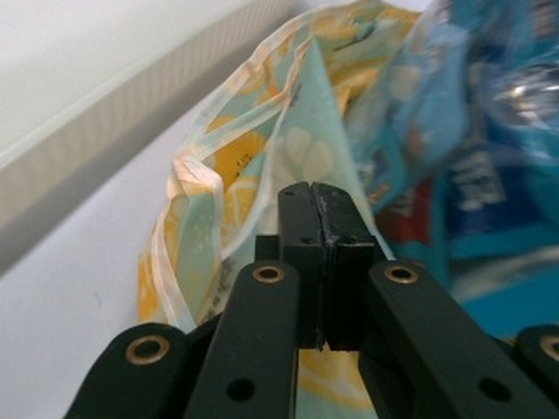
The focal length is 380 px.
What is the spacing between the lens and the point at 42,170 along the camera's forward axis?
0.128m

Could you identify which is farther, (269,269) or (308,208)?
(308,208)

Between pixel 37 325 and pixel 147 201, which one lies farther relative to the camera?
pixel 147 201

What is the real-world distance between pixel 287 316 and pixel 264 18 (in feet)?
0.755

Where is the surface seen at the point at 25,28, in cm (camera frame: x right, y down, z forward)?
(-12.1, -8.6, 17.6)

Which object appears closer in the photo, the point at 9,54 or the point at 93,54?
the point at 9,54

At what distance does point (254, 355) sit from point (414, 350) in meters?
0.023

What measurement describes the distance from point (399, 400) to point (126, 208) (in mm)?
128

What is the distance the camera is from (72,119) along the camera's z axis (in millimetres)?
123

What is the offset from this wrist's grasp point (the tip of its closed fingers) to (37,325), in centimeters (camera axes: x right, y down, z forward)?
(-8.8, 3.6, 1.1)

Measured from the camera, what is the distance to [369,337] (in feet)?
0.253

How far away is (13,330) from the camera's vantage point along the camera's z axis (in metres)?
0.120

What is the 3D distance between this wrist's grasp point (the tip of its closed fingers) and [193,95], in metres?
0.123

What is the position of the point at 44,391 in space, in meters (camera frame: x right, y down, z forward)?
(-0.073, 0.057, 0.116)

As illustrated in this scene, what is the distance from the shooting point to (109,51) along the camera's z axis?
0.628ft

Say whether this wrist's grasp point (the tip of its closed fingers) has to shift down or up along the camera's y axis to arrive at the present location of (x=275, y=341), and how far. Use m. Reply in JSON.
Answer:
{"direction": "down", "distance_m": 0.018}

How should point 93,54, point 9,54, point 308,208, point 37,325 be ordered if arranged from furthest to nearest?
point 93,54, point 9,54, point 37,325, point 308,208

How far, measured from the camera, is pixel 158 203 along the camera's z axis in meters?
0.163

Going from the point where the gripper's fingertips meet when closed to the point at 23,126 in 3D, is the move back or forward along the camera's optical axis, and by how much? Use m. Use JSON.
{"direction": "forward", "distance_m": 0.041}

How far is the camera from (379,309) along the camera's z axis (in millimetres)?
68

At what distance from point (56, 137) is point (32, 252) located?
0.043 meters

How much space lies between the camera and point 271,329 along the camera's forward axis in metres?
0.058

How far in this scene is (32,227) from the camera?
0.137 meters

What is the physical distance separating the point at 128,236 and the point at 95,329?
37 millimetres

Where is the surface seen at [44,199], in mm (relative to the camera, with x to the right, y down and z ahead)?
(-90, -4, 143)

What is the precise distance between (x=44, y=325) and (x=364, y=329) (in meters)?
0.107

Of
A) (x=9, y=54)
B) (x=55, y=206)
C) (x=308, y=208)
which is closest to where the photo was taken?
(x=308, y=208)
